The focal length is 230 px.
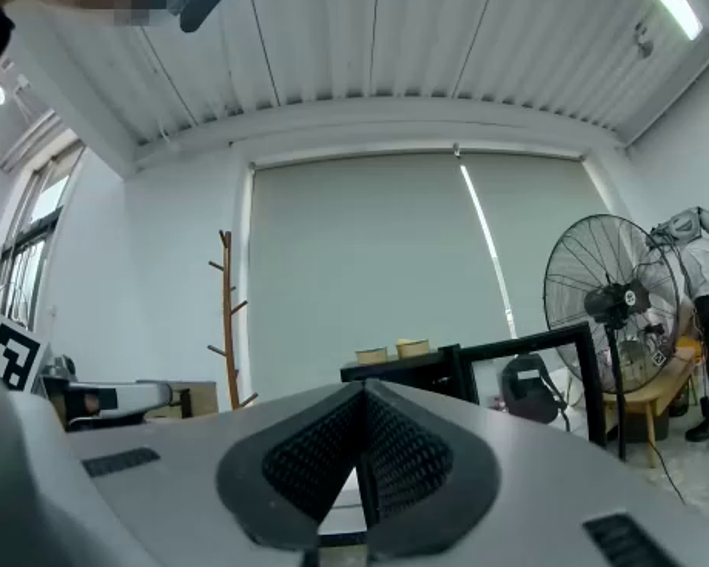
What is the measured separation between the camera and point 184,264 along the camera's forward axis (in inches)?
51.97

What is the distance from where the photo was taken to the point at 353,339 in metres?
1.373

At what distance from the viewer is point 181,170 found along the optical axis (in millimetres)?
1526

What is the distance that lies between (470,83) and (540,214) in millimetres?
1231

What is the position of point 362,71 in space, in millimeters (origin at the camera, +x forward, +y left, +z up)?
(1322, -39, 1535)

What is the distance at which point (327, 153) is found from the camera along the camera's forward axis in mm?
1677

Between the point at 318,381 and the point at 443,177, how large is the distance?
169.7cm

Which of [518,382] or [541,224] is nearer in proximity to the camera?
[518,382]

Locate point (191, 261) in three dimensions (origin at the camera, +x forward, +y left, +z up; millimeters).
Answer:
(1321, 1030, 131)

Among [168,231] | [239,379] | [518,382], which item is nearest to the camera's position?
[518,382]

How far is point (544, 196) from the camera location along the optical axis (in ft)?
5.232

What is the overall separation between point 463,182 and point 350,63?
4.035 ft

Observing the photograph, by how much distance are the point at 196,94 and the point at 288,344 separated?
193.7 cm

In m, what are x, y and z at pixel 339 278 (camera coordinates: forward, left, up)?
(1.467, 0.093, 0.034)

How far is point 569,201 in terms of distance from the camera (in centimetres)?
158.4

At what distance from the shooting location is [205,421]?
6.9 centimetres

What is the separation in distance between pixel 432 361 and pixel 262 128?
1901 millimetres

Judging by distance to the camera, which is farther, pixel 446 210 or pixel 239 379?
pixel 446 210

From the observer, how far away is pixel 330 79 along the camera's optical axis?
136.6 centimetres

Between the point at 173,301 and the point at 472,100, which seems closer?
the point at 173,301

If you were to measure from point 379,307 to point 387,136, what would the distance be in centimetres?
131.6

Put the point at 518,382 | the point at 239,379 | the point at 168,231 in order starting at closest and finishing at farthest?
1. the point at 518,382
2. the point at 239,379
3. the point at 168,231

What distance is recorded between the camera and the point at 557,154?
5.459ft
